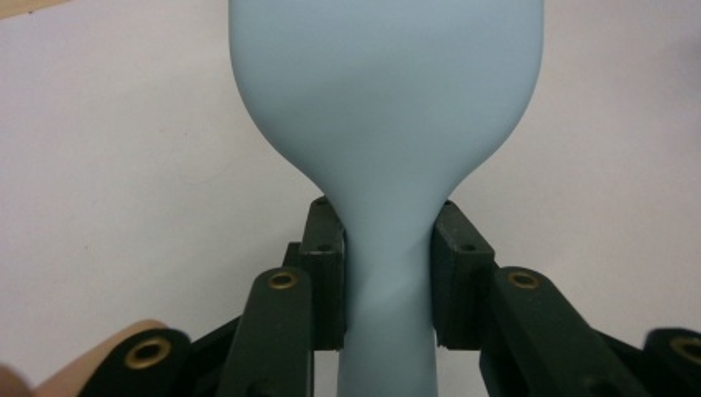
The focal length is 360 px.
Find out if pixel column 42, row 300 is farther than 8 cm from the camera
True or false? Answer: true
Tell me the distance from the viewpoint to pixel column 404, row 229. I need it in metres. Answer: Somewhere near 0.086 m.
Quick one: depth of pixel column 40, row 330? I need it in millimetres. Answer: The depth is 157 mm.
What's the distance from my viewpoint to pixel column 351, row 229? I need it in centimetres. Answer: Roughly 8.8 cm.
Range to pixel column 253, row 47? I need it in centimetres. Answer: 7.3 cm from the camera.
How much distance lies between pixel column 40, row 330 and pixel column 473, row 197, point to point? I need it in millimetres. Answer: approx 222 mm
